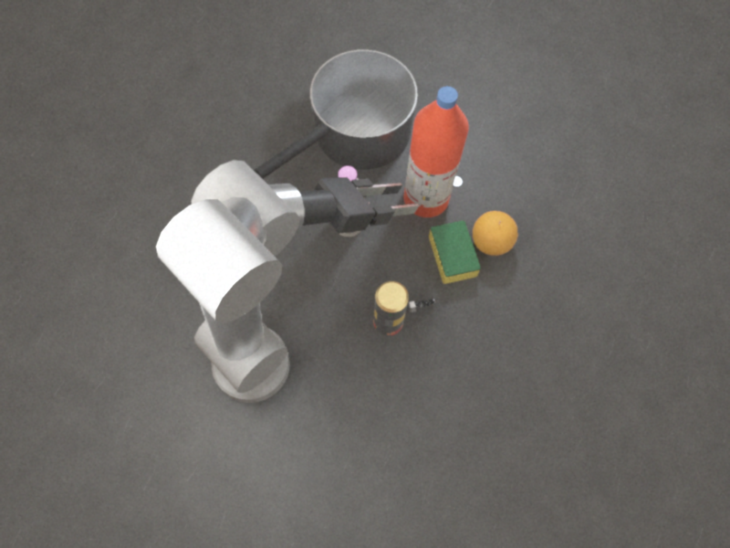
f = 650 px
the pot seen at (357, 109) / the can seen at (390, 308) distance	498 mm.
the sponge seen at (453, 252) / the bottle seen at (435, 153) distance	208 mm.
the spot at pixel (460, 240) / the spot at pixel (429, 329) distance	171 mm.
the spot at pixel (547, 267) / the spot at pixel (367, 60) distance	528 mm.
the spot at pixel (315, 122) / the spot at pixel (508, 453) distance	693 mm.
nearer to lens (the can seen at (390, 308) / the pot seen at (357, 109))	The can.
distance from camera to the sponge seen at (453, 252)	1172 mm.
